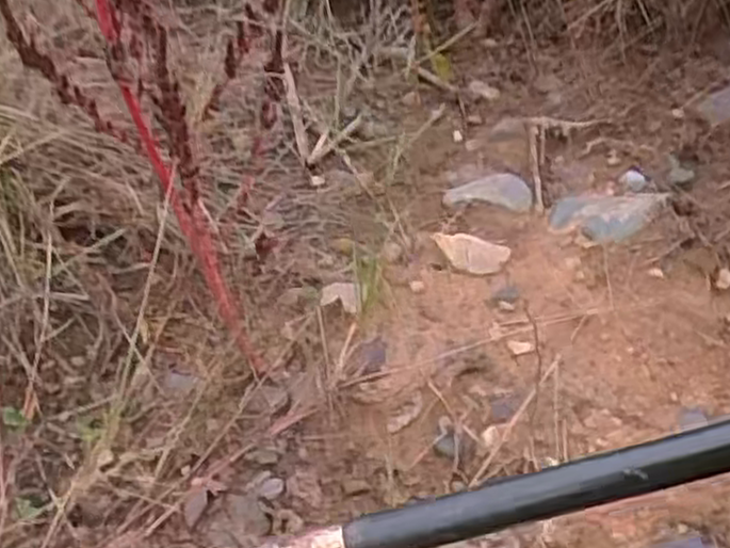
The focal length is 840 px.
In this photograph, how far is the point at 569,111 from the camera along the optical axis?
1.070 metres

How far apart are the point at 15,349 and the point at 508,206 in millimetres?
513

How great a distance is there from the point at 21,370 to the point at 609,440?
521mm

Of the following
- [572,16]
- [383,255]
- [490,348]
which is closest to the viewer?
[490,348]

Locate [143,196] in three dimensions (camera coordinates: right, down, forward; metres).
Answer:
(-0.223, -0.078, 0.856)

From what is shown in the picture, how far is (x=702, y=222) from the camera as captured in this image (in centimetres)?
91.0

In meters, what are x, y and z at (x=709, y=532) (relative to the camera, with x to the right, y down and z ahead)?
(0.263, 0.198, 0.641)

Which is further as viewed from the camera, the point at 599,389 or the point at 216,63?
the point at 216,63

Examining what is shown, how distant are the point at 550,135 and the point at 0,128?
23.17 inches

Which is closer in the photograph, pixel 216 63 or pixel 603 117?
pixel 603 117

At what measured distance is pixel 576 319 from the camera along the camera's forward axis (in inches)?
30.76

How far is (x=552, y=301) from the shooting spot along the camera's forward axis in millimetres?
802

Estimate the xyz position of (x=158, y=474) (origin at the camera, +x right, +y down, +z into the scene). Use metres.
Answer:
(-0.167, 0.162, 0.686)

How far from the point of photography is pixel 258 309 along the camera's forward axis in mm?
797

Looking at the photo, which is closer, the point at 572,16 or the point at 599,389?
the point at 599,389

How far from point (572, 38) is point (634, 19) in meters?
0.087

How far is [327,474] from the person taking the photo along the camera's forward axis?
2.237ft

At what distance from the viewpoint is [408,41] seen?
3.771 feet

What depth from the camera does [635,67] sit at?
1105 mm

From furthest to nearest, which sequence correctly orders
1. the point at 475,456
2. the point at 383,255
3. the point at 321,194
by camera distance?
1. the point at 321,194
2. the point at 383,255
3. the point at 475,456

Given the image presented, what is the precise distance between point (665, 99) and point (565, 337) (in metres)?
0.442

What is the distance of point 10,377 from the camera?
76.7 centimetres

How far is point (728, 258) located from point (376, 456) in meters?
0.426
